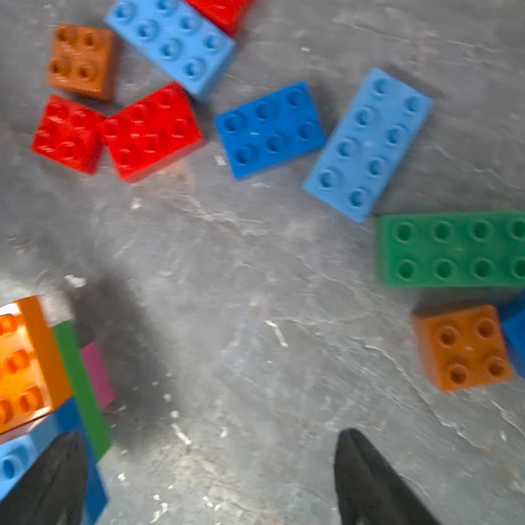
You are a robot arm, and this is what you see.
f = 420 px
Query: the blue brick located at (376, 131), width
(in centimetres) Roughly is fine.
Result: 3 cm
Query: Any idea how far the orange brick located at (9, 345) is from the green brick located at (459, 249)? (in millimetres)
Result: 207 mm
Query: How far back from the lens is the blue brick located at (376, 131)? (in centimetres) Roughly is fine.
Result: 20 cm
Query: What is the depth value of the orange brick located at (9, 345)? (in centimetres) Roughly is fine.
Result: 18 cm
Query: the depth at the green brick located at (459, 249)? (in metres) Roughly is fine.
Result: 0.19 m
